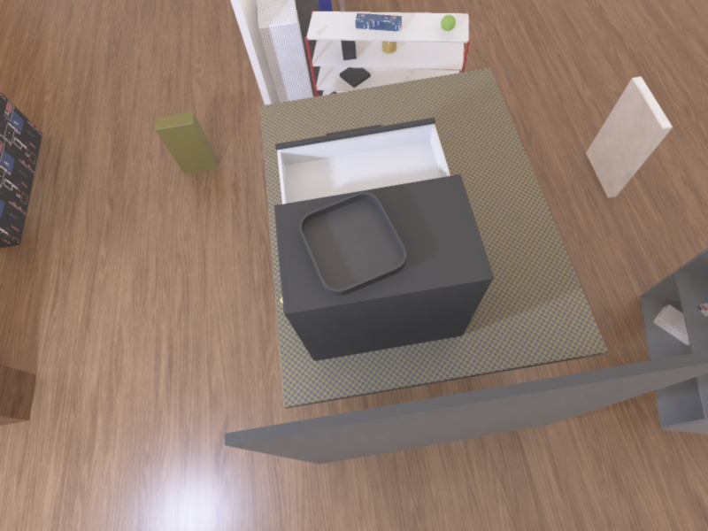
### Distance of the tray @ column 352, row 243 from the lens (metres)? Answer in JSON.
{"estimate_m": 1.0}

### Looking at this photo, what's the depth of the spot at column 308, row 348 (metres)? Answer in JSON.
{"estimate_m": 1.2}

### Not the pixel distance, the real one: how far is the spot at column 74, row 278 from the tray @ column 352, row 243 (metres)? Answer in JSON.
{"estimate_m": 2.0}

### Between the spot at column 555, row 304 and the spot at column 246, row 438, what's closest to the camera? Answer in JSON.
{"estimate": "spot at column 246, row 438"}

